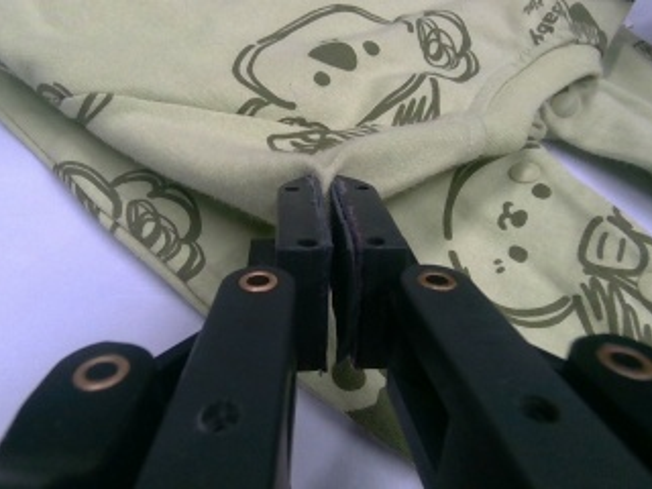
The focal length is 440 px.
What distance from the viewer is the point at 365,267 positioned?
81mm

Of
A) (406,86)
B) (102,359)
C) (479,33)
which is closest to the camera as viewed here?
(102,359)

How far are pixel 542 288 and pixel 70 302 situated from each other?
12.8 centimetres

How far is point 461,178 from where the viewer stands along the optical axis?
0.141 meters

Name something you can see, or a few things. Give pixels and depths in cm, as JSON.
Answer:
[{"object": "cloth", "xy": [347, 168], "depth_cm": 11.0}]

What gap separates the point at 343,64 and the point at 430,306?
3.91 inches

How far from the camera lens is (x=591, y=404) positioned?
0.060m

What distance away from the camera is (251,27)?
0.145m

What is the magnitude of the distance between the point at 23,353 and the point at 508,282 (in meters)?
0.127

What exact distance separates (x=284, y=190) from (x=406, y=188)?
0.118 feet

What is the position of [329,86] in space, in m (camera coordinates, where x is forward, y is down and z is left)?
(0.137, -0.049, -0.001)

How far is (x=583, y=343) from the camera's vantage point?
67mm

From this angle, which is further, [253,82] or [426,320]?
[253,82]

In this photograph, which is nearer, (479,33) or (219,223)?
(219,223)

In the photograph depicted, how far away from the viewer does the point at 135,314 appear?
11.1cm

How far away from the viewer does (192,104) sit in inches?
4.83

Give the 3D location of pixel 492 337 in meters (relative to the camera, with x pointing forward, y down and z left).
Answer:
(0.065, 0.013, -0.024)

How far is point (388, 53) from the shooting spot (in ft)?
0.493
